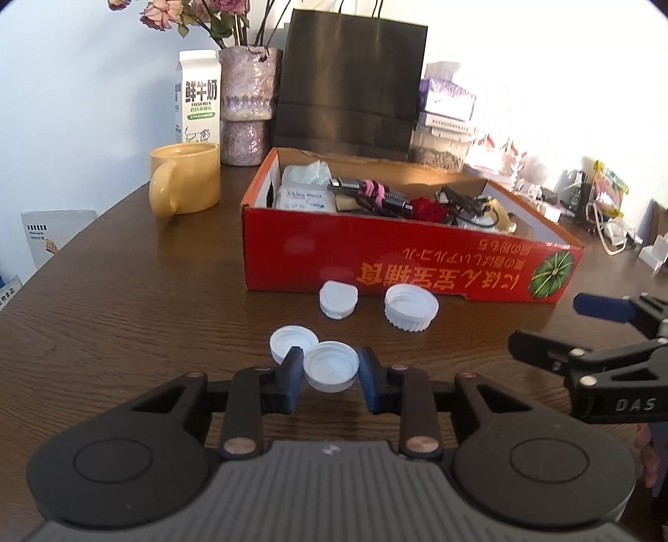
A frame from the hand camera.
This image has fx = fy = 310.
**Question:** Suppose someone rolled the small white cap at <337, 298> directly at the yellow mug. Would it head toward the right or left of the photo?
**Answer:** left

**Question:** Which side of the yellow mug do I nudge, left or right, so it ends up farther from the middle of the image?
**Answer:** right

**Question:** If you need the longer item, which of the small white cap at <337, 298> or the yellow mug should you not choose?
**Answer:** the small white cap

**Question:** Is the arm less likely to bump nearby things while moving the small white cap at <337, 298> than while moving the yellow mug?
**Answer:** yes

